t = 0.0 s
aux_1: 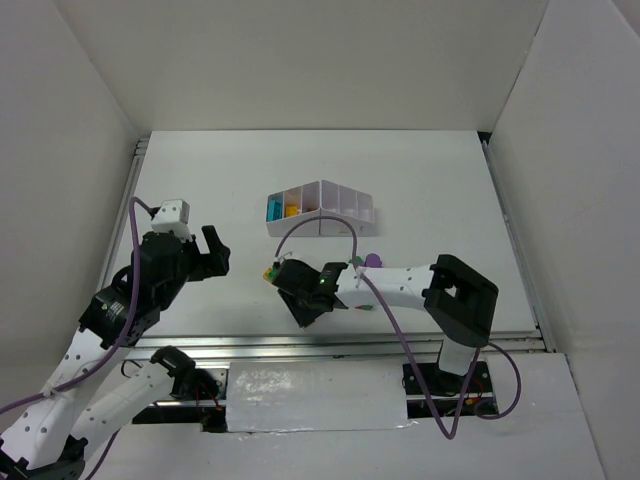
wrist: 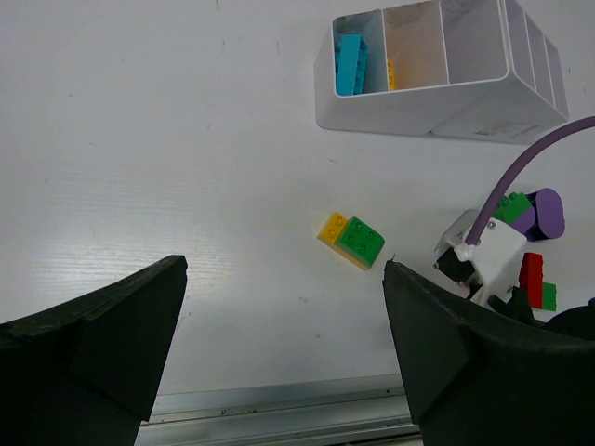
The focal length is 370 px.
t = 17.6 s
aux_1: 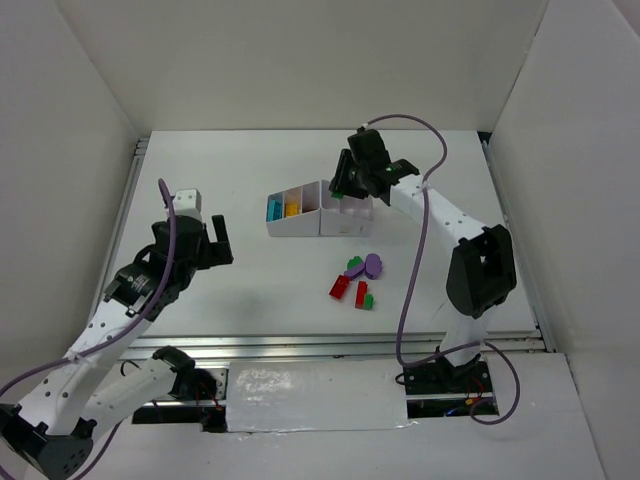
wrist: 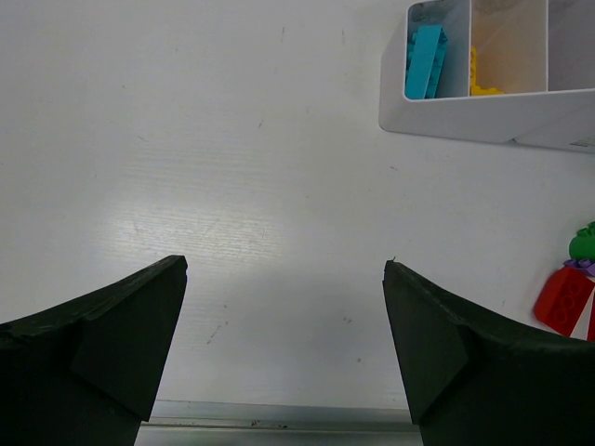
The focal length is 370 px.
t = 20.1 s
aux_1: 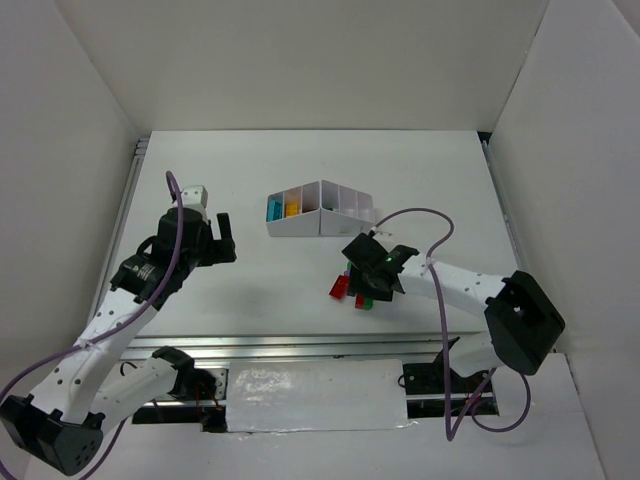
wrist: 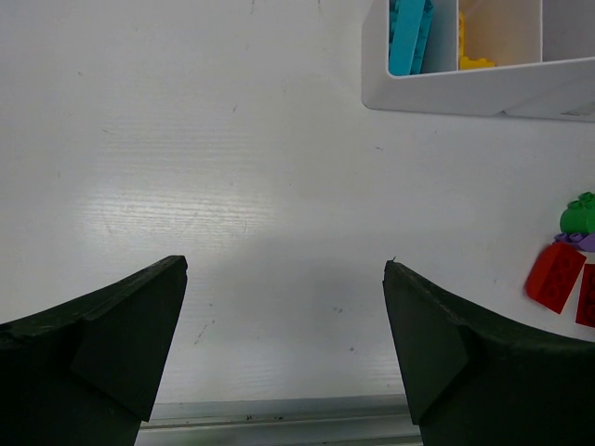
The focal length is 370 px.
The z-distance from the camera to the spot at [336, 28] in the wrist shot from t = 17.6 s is 39 cm.
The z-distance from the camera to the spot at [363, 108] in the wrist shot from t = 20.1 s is 36 cm.
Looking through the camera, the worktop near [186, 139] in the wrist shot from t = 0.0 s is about 39 cm away.
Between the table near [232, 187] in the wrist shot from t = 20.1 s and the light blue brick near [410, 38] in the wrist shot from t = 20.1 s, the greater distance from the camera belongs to the table.
